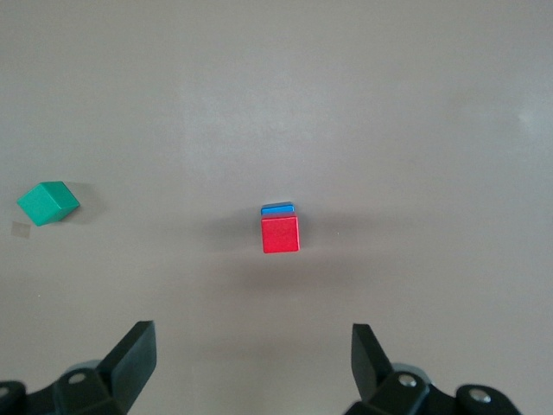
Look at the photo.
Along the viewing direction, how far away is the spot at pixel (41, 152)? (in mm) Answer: Roughly 534 mm
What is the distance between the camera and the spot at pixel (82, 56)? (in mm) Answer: Roughly 516 mm
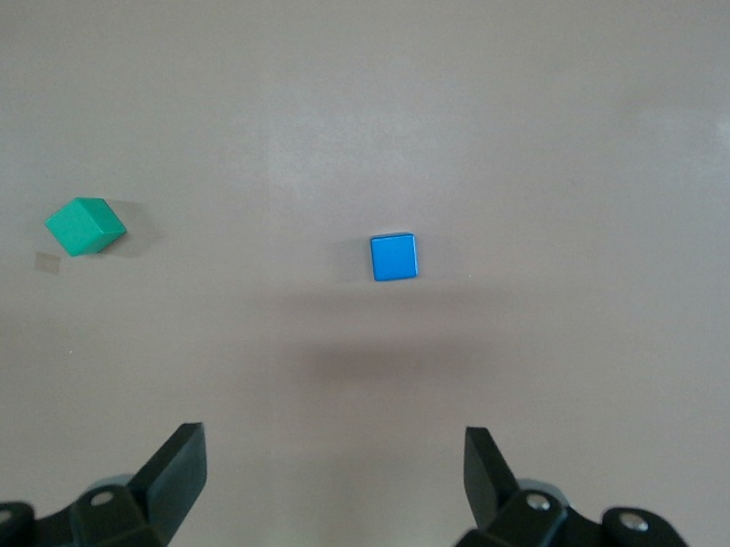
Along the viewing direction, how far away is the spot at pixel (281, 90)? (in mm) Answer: Roughly 516 mm
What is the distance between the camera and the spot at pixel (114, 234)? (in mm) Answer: Roughly 517 mm
